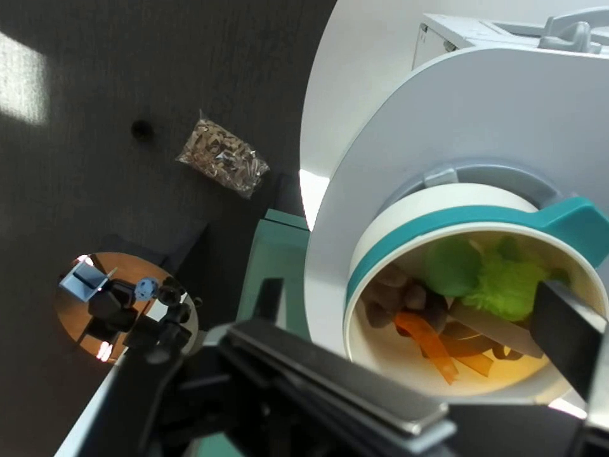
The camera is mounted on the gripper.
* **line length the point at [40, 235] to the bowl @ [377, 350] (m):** 1.88
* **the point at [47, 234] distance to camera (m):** 1.82
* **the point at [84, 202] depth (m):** 1.73
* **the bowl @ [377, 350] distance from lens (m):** 0.27
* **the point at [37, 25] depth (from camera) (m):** 1.46
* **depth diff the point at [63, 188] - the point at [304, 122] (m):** 0.99
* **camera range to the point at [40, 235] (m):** 1.83
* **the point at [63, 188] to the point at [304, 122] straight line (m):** 1.32
